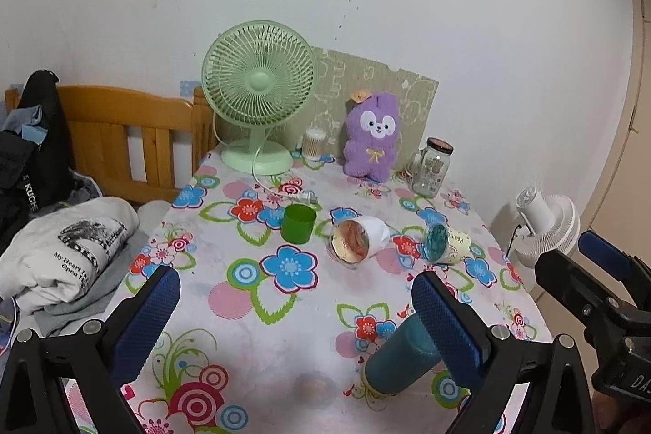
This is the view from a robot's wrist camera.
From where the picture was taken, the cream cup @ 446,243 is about 42 centimeters away.
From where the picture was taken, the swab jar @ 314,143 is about 71 centimeters away.
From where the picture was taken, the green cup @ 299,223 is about 43 centimeters away.
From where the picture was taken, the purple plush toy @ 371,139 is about 65 centimeters away.
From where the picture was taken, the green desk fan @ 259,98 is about 50 centimeters away.
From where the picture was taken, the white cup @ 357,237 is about 45 centimeters away.
